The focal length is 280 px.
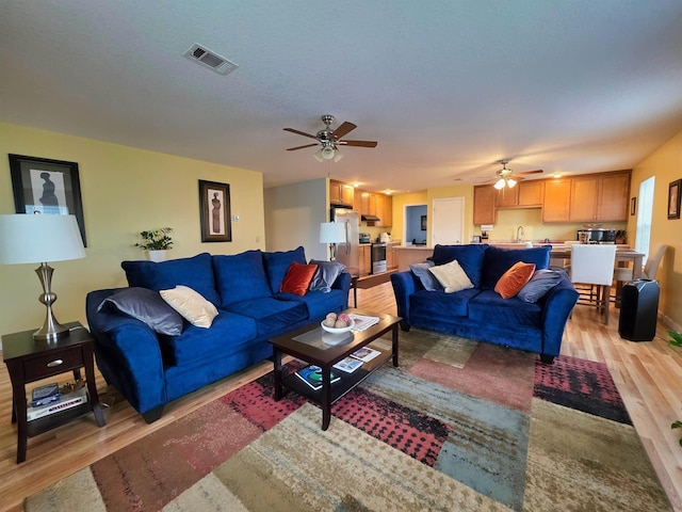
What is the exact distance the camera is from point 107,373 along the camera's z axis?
210 centimetres

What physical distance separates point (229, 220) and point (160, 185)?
117 cm

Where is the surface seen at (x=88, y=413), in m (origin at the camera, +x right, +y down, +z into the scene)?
(-1.62, 1.01, 1.79)

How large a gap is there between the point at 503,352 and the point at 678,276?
7.88 feet

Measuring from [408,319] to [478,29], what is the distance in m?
2.65

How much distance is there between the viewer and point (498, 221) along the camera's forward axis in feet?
21.9

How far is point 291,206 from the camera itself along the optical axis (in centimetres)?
681

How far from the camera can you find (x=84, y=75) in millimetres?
2018

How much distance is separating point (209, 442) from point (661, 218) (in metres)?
5.63

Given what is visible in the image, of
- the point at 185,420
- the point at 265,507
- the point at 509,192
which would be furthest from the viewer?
the point at 509,192

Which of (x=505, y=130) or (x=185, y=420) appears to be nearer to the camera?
(x=185, y=420)

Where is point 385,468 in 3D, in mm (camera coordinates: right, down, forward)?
(223, 1071, 1406)

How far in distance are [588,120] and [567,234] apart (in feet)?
13.5

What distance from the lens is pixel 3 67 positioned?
1.91m

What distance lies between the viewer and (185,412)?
6.21 ft

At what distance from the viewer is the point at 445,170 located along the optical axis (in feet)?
16.8

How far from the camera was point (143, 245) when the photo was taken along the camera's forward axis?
154 inches

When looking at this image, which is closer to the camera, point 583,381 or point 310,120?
point 583,381

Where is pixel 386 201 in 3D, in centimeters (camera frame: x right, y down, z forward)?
(138, -167, 848)

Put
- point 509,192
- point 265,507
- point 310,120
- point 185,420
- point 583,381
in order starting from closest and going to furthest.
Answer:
point 265,507
point 185,420
point 583,381
point 310,120
point 509,192

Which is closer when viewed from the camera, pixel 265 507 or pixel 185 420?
pixel 265 507

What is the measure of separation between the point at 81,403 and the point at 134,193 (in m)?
2.93

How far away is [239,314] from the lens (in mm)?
2500
